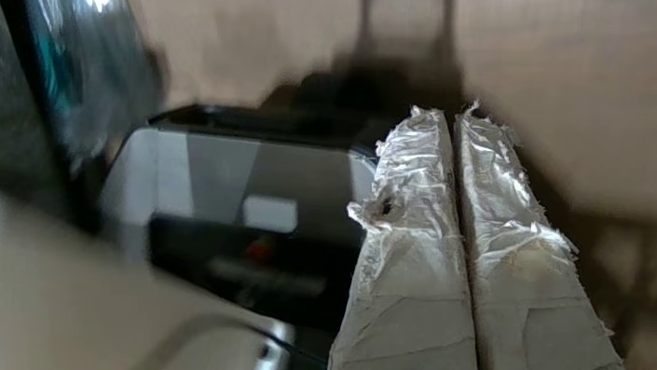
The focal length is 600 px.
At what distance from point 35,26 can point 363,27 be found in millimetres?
461

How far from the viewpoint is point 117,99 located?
0.90 metres

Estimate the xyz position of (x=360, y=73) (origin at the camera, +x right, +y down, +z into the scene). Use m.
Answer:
(0.042, -0.141, 0.758)

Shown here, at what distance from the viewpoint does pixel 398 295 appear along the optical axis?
77mm

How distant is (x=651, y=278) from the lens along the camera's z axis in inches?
27.84

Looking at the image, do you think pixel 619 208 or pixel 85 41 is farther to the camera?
pixel 85 41

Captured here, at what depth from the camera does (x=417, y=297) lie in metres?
0.08

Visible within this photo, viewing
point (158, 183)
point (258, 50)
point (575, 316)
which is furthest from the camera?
point (258, 50)

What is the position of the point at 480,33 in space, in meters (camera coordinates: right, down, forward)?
(0.171, -0.170, 0.658)

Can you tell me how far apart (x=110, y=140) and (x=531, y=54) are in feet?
2.00

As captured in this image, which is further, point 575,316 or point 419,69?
point 419,69

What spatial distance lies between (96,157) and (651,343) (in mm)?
835

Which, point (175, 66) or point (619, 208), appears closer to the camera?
point (619, 208)

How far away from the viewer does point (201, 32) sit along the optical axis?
0.84 metres

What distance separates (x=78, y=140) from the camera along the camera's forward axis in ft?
3.00

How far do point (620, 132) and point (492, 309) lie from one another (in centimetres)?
64.5

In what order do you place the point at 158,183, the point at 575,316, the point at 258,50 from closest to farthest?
the point at 575,316 < the point at 158,183 < the point at 258,50

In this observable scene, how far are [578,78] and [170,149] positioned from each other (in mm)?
435

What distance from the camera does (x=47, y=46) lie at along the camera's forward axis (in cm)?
87.9

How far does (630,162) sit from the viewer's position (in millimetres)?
649

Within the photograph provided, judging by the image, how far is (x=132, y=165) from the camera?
0.64 metres

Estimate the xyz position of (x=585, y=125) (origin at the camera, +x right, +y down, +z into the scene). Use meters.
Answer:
(0.292, -0.067, 0.653)

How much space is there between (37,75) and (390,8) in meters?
0.51
